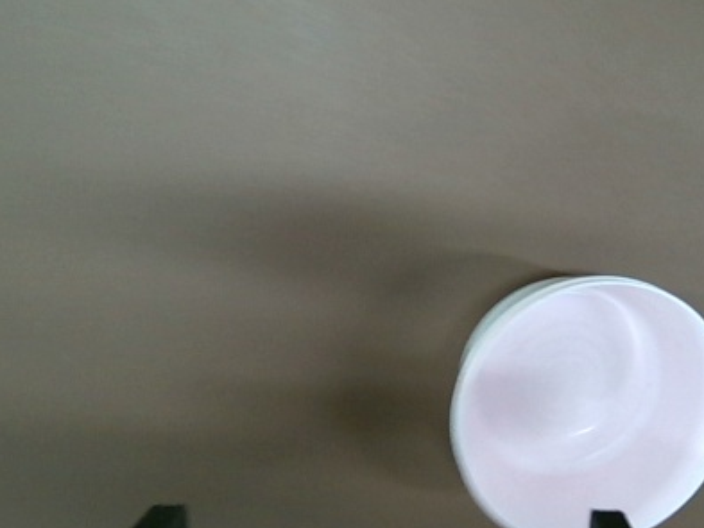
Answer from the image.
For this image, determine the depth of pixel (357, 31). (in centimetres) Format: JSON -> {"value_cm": 29.8}
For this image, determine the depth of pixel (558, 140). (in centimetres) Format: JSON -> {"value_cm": 31.1}
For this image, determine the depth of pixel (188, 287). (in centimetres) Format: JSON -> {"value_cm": 32.0}
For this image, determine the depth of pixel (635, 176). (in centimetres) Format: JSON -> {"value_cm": 31.6}
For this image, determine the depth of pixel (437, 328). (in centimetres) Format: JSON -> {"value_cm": 32.9}
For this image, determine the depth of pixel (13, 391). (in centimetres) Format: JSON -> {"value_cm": 32.7}
